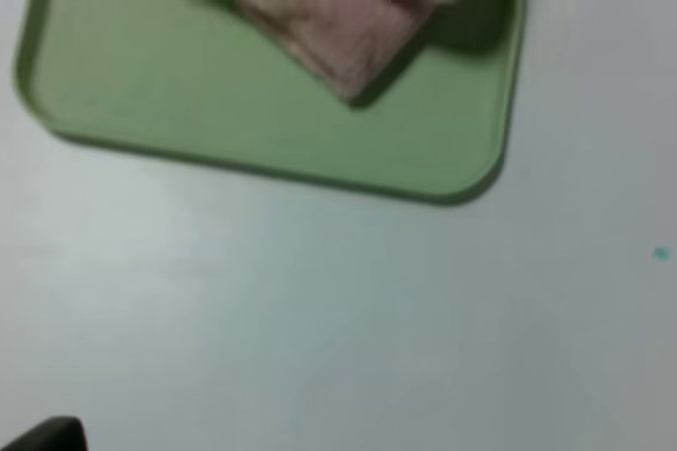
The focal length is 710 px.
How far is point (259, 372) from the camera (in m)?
0.38
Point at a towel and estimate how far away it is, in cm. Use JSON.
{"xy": [343, 40], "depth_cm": 36.7}
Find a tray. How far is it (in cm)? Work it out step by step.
Pixel: (190, 106)
Edges: (26, 101), (511, 101)
Size in the image = 511 − 26 = 485 px
Actual size ≈ 26.4 cm
Distance from the camera = focal length × actual size ÷ size in the image = 710 × 26.4 ÷ 485 = 38.6 cm
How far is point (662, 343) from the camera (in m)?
0.38
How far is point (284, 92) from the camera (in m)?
0.40
